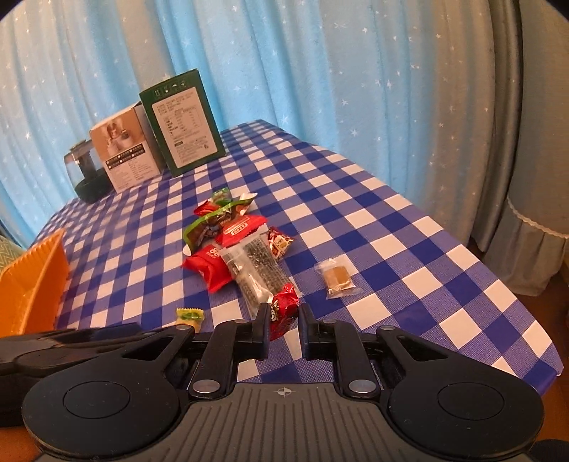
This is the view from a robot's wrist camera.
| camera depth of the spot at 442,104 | 0.78 meters. |
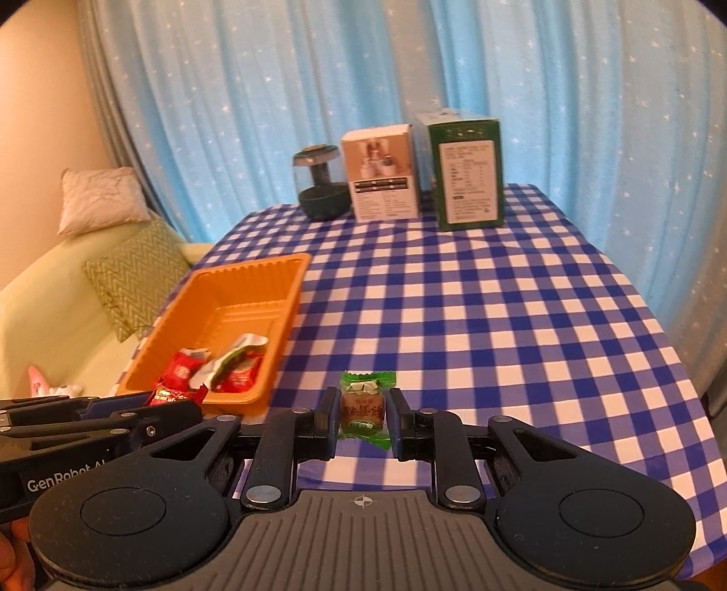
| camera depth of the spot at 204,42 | 0.79 meters. |
